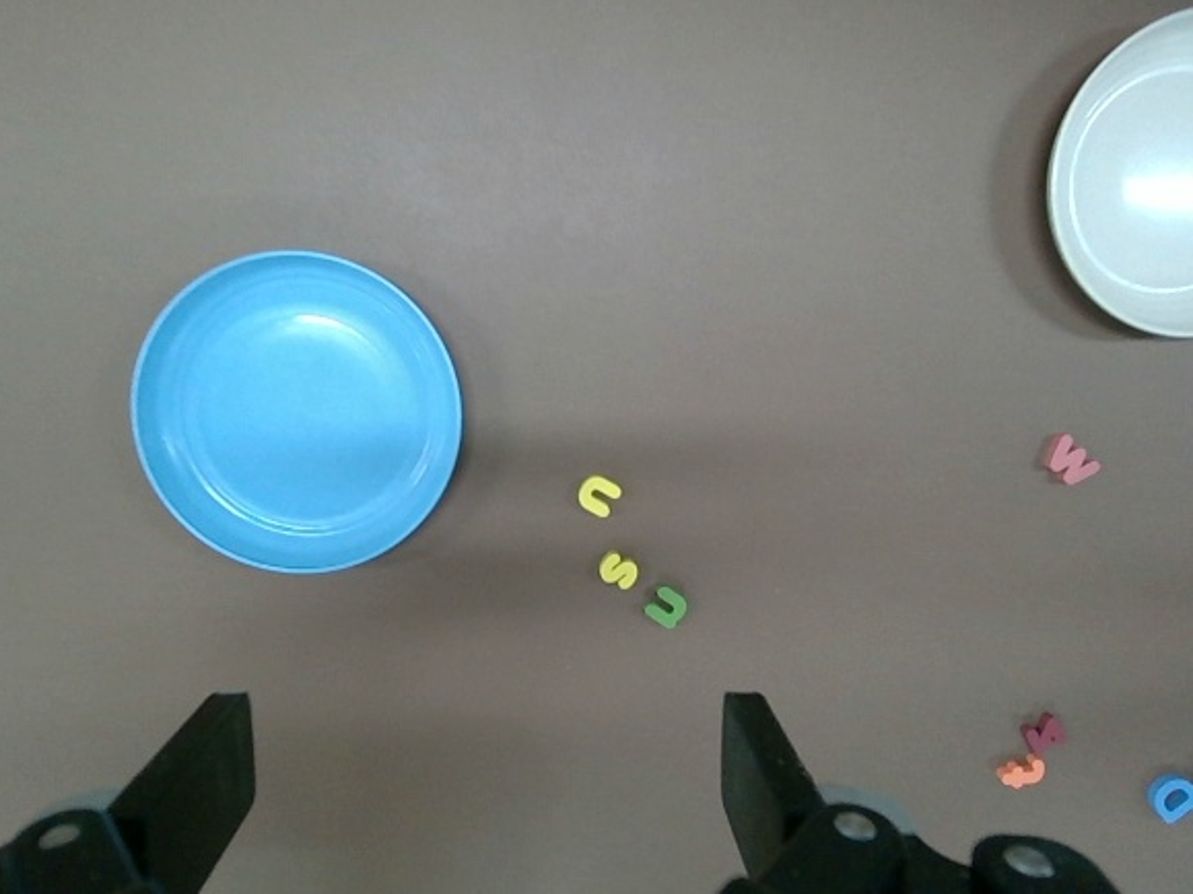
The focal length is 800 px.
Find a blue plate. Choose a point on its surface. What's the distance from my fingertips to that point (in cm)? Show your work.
Where the fingertips would meet: at (489, 710), depth ≈ 16.4 cm
Blue plate: at (297, 390), depth ≈ 50.0 cm
Ahead = object depth - fingertip depth = 50.0 - 16.4 = 33.6 cm
Right of the fingertips ≈ -14.2 cm
Down from the fingertips ≈ -7.4 cm
Straight-line distance = √(ahead² + right² + down²) = √(33.6² + (-14.2)² + (-7.4)²) = 37.2 cm
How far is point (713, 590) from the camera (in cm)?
53.5
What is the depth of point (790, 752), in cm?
12.6
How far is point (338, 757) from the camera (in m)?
0.541
